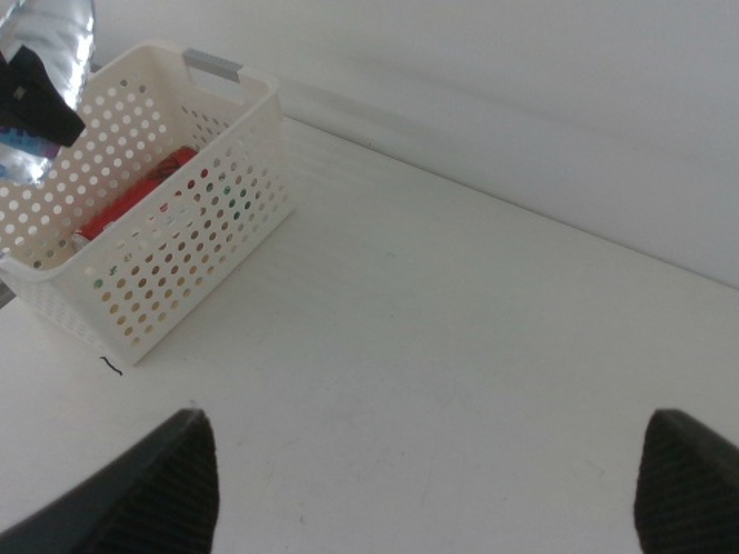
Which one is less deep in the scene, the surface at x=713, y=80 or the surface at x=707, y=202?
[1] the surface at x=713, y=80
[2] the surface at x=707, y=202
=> [1] the surface at x=713, y=80
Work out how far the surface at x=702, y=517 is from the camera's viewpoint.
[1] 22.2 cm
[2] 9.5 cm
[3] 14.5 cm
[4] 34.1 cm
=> [2] 9.5 cm
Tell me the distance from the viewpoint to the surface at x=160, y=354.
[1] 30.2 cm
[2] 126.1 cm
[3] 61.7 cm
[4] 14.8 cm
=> [3] 61.7 cm
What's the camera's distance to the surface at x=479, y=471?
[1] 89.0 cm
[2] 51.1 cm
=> [2] 51.1 cm
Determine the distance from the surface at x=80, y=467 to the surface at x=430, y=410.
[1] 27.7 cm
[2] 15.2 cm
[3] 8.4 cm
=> [1] 27.7 cm
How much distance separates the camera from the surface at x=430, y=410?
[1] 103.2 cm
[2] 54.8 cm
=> [2] 54.8 cm
